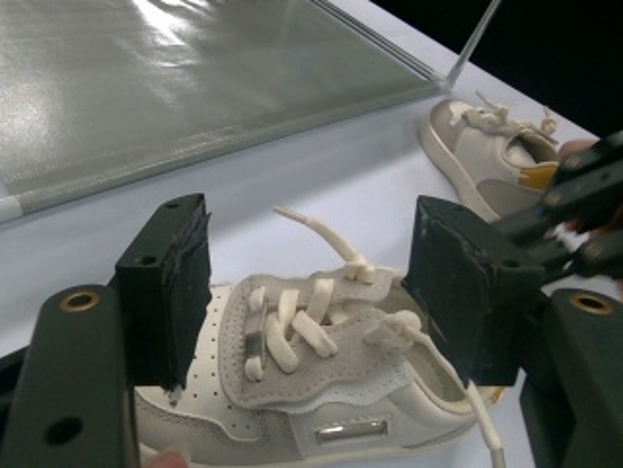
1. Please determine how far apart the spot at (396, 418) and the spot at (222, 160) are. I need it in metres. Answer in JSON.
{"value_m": 0.203}
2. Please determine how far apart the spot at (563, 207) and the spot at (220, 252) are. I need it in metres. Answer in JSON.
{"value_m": 0.170}
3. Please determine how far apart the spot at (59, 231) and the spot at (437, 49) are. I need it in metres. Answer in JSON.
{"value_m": 0.541}
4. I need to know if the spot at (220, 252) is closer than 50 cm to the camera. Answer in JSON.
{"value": true}
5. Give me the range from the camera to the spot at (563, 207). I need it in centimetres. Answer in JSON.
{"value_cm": 20.0}
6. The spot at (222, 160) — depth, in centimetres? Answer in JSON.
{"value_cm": 28.6}
